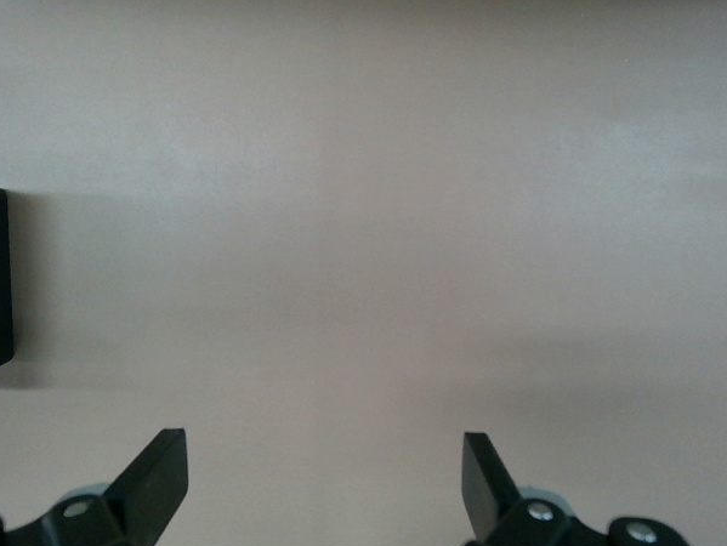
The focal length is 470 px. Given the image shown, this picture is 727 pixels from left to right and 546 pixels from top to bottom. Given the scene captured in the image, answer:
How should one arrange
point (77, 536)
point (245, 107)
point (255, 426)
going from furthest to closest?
point (255, 426) → point (245, 107) → point (77, 536)

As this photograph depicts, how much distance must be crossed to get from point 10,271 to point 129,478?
60.4 centimetres

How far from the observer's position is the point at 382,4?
55.3 cm

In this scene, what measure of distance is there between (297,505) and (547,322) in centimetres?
40.1

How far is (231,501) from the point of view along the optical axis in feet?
2.012

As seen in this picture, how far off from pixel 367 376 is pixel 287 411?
0.113 metres

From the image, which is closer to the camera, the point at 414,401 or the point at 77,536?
the point at 77,536

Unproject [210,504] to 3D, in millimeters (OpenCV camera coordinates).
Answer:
(-202, 305, 614)

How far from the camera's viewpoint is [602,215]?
577mm

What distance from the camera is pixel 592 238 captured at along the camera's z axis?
0.579 m

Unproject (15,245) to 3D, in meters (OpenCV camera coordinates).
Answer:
(-0.437, -0.034, 0.581)

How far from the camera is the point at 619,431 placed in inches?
23.72

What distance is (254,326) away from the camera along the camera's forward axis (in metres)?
0.591

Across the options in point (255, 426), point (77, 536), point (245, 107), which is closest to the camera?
point (77, 536)

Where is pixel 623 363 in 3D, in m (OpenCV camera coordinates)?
(0.330, 0.115, 0.594)

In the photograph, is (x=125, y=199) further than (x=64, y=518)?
Yes

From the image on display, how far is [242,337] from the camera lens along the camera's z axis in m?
0.592

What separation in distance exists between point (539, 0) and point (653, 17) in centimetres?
13.7

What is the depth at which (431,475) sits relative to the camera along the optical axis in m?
0.609

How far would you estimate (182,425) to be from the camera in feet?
1.980

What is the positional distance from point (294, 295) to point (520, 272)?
28.2cm

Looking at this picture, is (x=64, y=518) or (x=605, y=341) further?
(x=605, y=341)

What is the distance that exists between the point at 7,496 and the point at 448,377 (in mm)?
599
